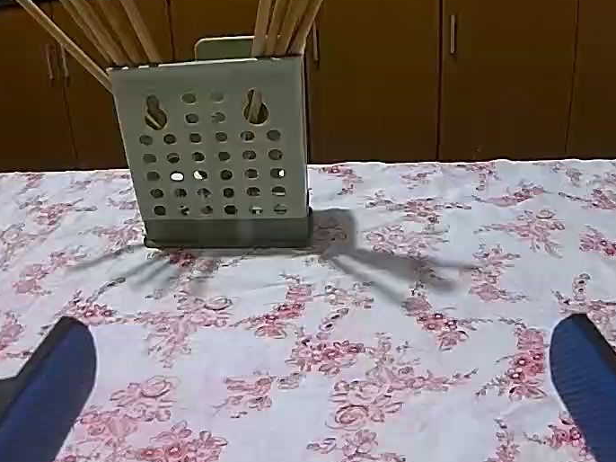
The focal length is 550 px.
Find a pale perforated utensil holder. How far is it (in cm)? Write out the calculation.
Pixel: (220, 178)
Opposite edges: (127, 158), (305, 149)
Span in pixels = √((305 − 127)² + (158 − 149)²) = 178 px
Actual span ≈ 12.9 cm
Distance from the camera = focal length × actual span / span in pixels = 550 × 12.9 / 178 = 39.9 cm
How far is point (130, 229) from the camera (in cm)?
43.5
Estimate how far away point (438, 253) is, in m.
0.40
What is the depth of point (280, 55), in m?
0.34
